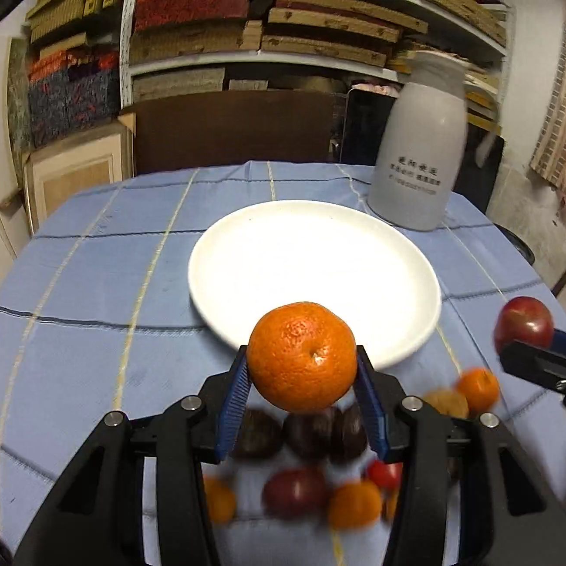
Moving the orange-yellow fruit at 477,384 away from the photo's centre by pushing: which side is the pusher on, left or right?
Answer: left
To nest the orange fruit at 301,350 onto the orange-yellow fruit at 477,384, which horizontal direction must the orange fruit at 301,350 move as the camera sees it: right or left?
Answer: right
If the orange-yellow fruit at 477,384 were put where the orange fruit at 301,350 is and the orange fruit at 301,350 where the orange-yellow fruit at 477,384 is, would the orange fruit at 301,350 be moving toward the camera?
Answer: no
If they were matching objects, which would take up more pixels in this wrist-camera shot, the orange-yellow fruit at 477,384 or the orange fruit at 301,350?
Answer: the orange fruit
